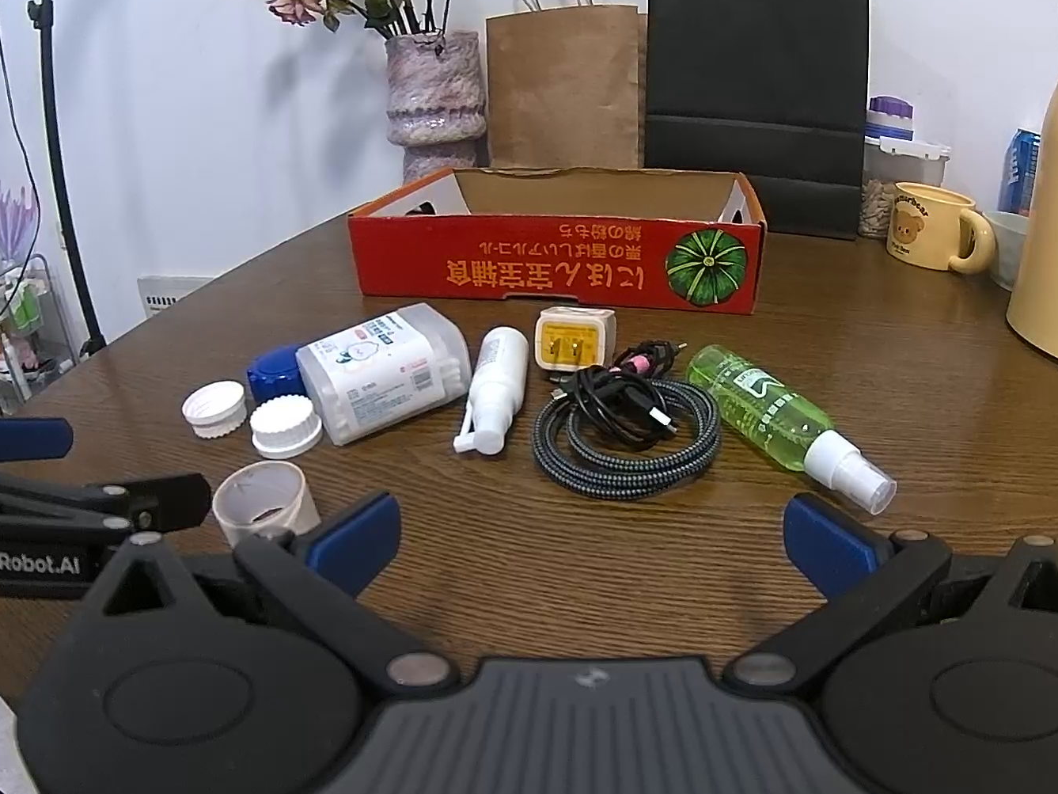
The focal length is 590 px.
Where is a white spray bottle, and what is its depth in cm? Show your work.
Position in the image: (498, 385)
Edges: (470, 386), (521, 400)
Size in the image = sqrt((521 - 470)**2 + (400 - 386)**2) = 53 px
Real size ~ 2.7 cm
Depth = focal length * real size / size in the image = 590 * 2.7 / 53 = 30.1 cm
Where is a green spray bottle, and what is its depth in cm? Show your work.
Position in the image: (779, 420)
Edges: (771, 456), (811, 403)
Size in the image = sqrt((811 - 771)**2 + (456 - 403)**2) = 66 px
Real size ~ 3.1 cm
Depth = focal length * real size / size in the image = 590 * 3.1 / 66 = 27.7 cm
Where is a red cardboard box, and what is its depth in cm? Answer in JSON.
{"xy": [634, 238], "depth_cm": 41.3}
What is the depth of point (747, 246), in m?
0.403
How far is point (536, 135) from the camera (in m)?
0.714
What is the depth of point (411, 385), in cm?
28.9
